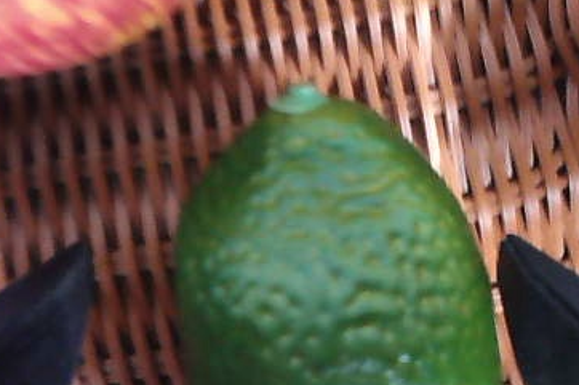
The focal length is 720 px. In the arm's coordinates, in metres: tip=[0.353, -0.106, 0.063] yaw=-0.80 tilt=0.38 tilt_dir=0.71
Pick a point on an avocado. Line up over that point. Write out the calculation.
Avocado: pixel (335, 299)
Going straight down, the gripper lands at: (303, 260)
Gap right in the picture ≈ 0.004 m
Gap up in the picture ≈ -0.001 m
Picture right, in the arm's axes = (cos(yaw), sin(yaw)) = (cos(-0.80), sin(-0.80)) = (0.697, -0.717)
Picture up, in the arm's axes = (-sin(yaw), cos(yaw)) = (0.717, 0.697)
Move = gap right · picture right + gap up · picture up = 0.004 · (0.697, -0.717) + (-0.001) · (0.717, 0.697) = (0.002, -0.004) m
Target = tip + move = (0.353, -0.106) + (0.002, -0.004) = (0.355, -0.110) m
Length of the move = √(0.002² + (-0.004)²) = 0.004 m
Lined up to begin with (within 0.02 m)? 0.004 < 0.02, so yes
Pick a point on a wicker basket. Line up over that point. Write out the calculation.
Wicker basket: pixel (573, 23)
Going straight down, the gripper lands at: (303, 260)
Gap right in the picture ≈ 0.059 m
Gap up in the picture ≈ 0.043 m
Picture right, in the arm's axes = (cos(yaw), sin(yaw)) = (cos(-0.80), sin(-0.80)) = (0.697, -0.717)
Picture up, in the arm's axes = (-sin(yaw), cos(yaw)) = (0.717, 0.697)
Move = gap right · picture right + gap up · picture up = 0.059 · (0.697, -0.717) + 0.043 · (0.717, 0.697) = (0.072, -0.012) m
Target = tip + move = (0.353, -0.106) + (0.072, -0.012) = (0.425, -0.118) m
Length of the move = √(0.072² + (-0.012)²) = 0.073 m
Lined up to begin with (within 0.02 m)? 0.073 ≥ 0.02, so no
